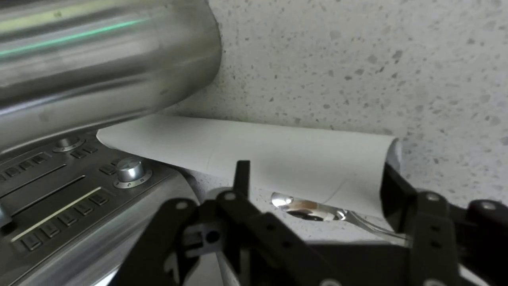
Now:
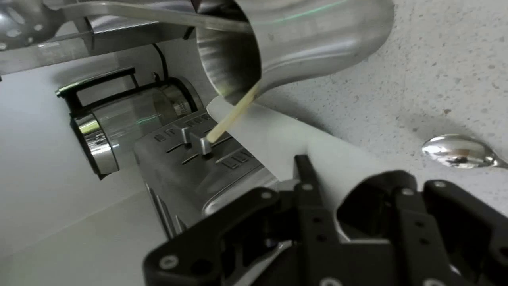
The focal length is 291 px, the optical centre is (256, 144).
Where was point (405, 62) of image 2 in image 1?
[243, 96]
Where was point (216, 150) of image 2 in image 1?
[25, 216]
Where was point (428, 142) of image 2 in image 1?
[274, 195]
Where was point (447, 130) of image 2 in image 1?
hidden
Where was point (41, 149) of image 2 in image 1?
out of view
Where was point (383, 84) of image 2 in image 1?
[228, 120]
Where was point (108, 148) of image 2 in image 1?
out of view
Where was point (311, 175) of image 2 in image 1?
on the gripper
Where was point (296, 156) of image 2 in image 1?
moved
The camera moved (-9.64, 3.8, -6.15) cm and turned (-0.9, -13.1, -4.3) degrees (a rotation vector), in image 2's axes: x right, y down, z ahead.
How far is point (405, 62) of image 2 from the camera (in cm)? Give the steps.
Match in image 1: (243, 96)
Lens distortion: small
Corrected for the turn = (243, 96) rotated by (0.9, 13.1, 4.3) degrees = (314, 92)
Shift in x = 314 - 405 = -91 px
Pixels from centre = 314 - 256 = 58 px
Depth = (focal length * move right - pixels from centre * move ahead) / shift = (291 * (-9.64) - 58 * (-6.15)) / (-91) = (-2805.24 - (-356.7)) / (-91) = -2448.54 / (-91) = 26.9 cm
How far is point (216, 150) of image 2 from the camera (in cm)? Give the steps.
Match in image 1: (25, 216)
Lens distortion: small
Corrected for the turn = (25, 216) rotated by (0.9, 13.1, 4.3) degrees = (115, 189)
Shift in x = 115 - 216 = -101 px
Pixels from centre = 115 - 256 = -141 px
Depth = (focal length * move right - pixels from centre * move ahead) / shift = (291 * (-9.64) - (-141) * (-6.15)) / (-101) = (-2805.24 - 867.15) / (-101) = -3672.39 / (-101) = 36.4 cm
